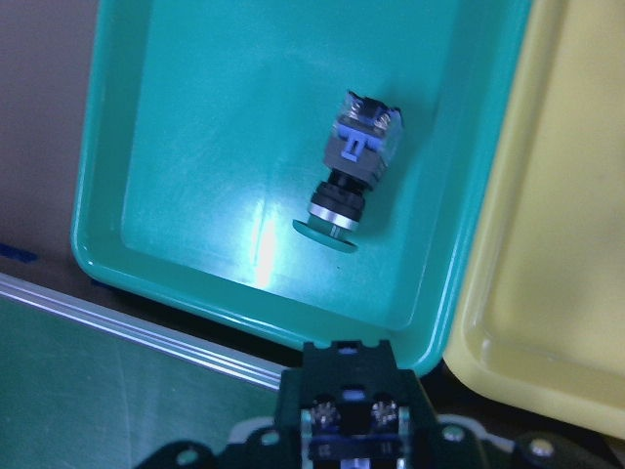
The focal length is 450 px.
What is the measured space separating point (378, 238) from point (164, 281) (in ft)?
0.462

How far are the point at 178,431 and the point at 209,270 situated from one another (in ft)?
0.333

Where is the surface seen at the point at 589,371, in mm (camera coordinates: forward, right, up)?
(245, 149, -74)

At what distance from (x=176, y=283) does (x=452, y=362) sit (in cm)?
17.5

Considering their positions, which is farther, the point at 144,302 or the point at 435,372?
the point at 144,302

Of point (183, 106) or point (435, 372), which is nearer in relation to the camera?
point (435, 372)

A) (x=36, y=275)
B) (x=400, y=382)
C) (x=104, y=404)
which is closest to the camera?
(x=400, y=382)

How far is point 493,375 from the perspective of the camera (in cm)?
23.6

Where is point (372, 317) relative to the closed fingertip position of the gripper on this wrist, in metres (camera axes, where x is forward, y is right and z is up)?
(0.114, 0.023, 0.008)

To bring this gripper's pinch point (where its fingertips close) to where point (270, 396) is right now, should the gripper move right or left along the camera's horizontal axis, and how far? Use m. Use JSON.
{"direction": "left", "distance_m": 0.034}

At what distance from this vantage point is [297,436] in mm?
121

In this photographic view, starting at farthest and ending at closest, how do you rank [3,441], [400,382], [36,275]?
[36,275] > [3,441] > [400,382]

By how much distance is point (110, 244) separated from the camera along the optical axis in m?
0.316

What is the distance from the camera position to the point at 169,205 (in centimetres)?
30.9

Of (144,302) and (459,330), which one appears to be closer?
(459,330)

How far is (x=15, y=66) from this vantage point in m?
0.336

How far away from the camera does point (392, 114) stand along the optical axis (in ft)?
0.764

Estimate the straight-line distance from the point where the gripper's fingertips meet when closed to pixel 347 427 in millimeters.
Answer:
38

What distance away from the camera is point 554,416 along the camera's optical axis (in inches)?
9.03

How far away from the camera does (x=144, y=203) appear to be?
1.031 feet

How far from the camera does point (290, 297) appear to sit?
0.289 metres

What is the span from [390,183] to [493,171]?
0.196 feet

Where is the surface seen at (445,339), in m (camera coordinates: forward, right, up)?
(0.239, 0.069, -0.055)

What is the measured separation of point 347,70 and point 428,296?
0.457 ft

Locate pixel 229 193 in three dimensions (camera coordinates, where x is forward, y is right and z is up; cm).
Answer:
(29.6, -5.6, 2.7)

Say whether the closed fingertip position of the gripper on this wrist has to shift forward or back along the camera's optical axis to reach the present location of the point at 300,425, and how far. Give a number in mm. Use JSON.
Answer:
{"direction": "back", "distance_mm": 38}

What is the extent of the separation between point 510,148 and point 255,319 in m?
0.169
